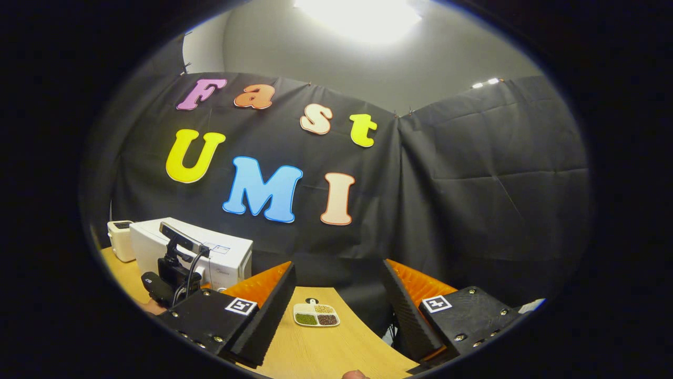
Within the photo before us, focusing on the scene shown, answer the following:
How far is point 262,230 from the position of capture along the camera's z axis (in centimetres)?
70.3

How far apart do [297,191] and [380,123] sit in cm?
79.6

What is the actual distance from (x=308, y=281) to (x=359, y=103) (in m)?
1.300

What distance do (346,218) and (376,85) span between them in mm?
1456

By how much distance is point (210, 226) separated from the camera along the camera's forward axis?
1.960 ft

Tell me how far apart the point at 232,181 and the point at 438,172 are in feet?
3.404

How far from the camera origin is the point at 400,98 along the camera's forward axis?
1.308 meters

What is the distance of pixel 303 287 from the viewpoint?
0.683 m

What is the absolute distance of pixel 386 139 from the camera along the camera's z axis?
1.070 metres

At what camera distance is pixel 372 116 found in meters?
1.066

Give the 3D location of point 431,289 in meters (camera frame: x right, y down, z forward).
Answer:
(0.065, 0.076, 0.086)

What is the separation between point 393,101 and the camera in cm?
131.1

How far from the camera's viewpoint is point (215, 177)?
635 mm

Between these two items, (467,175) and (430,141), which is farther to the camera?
(430,141)

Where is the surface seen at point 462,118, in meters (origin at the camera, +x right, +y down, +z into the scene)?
(0.710, -0.484, 0.675)

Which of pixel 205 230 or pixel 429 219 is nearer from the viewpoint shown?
pixel 205 230

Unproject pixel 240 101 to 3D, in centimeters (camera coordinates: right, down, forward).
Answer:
(-54.8, -58.6, 69.9)

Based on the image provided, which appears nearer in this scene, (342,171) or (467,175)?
(467,175)

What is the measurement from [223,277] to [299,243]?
0.474 meters

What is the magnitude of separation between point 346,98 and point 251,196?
94.2cm

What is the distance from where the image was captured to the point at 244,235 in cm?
66.4
